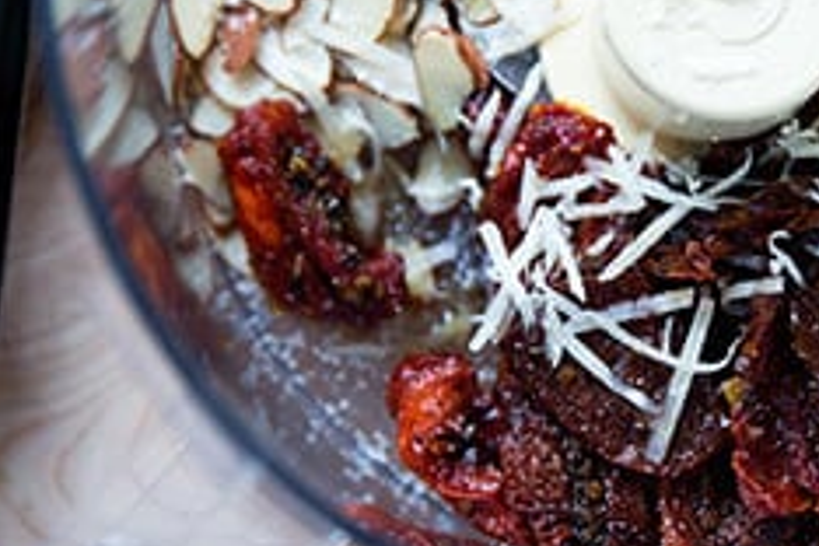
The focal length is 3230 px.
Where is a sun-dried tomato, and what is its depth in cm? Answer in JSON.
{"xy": [306, 222], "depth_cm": 49.7}
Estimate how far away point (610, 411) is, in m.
0.490
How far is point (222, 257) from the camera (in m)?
0.506
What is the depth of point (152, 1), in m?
0.503
